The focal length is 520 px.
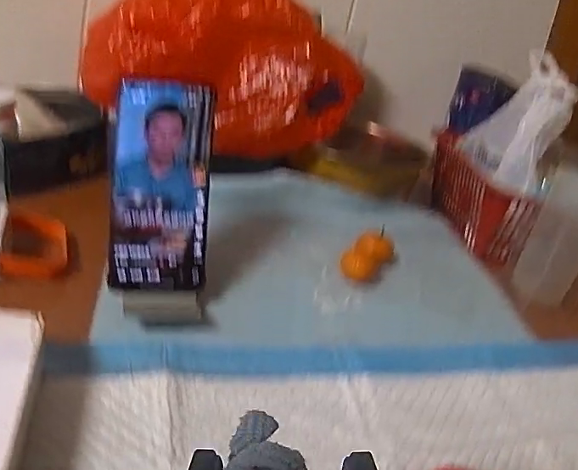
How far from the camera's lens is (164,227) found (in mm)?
382

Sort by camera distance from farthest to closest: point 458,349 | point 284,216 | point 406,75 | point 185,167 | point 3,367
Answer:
point 406,75 → point 284,216 → point 458,349 → point 185,167 → point 3,367

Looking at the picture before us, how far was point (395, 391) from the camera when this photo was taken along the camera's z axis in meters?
0.358

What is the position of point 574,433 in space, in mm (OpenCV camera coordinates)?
(231, 148, 350)

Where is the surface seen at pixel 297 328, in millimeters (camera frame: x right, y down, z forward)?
(7, 72, 401)

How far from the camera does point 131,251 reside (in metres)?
0.374

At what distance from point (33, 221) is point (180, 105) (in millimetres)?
181

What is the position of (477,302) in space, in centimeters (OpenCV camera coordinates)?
(19.0, 6.3, 50.0)

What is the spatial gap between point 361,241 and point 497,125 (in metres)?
0.282

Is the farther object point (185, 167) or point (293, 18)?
point (293, 18)

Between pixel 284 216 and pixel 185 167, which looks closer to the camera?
pixel 185 167

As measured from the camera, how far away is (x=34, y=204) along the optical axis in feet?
1.637

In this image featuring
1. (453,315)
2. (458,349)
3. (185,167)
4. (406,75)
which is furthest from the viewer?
(406,75)

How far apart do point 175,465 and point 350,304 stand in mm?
227

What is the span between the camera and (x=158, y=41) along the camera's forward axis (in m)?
0.507

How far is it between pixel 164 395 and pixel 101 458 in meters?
0.063

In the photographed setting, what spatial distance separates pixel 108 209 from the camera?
1.688 feet

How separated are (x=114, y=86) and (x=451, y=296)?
40.6cm

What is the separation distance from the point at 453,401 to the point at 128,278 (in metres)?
0.258

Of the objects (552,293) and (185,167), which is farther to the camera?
(552,293)

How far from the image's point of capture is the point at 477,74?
0.802 metres

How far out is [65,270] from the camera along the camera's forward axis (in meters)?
0.405

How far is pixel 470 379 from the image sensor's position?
38.8 cm
